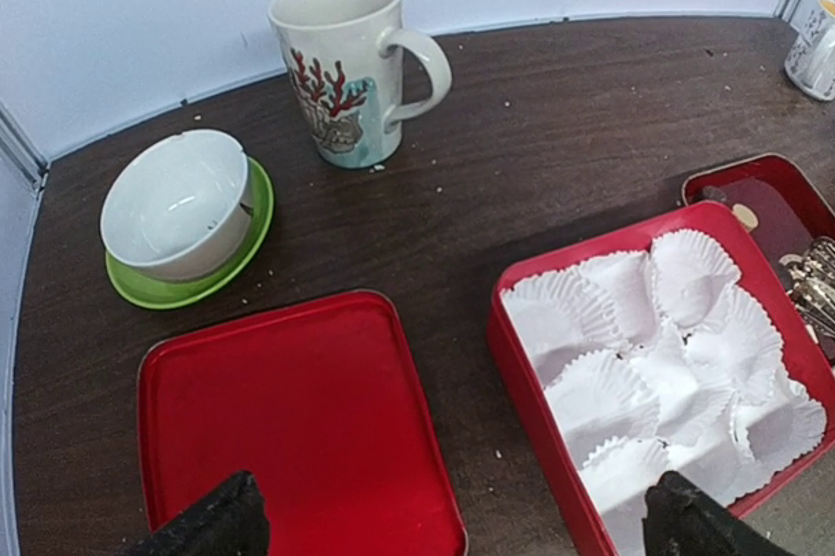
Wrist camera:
Query: The reindeer mug seen at column 349, row 72: lateral and vertical shift needed to align the TCP (millimetres)?
Result: 70 to the left, then 87 up
Query: If I wanted my jaws lined up with the dark red tray seen at column 767, row 183, how far would I slide sideways (millimetres)?
Result: 300 to the right
Query: Is the red box seen at column 806, row 364 found on the right side of the jaws from the camera's view? Return a boolean.
Result: True
Query: Determine whether the red lid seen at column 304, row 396 is within 96 millimetres of the end-effector fingertips. Return a boolean.
Result: False
Query: sideways offset the green saucer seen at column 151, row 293 vs gripper
Give it in millimetres.
Result: 222 to the left
Query: How far forward must the end effector still travel before its fingertips come level with the red box seen at column 806, row 364 (millimetres)? Digits only.
Result: 127
Query: how much further forward from the fingertips to the dark red tray seen at column 767, row 183
Give it in millimetres. Digits only.
Result: 310
Query: How far must the jaws travel forward to reach the level of the green saucer (millimetres)? Digits only.
Result: 190
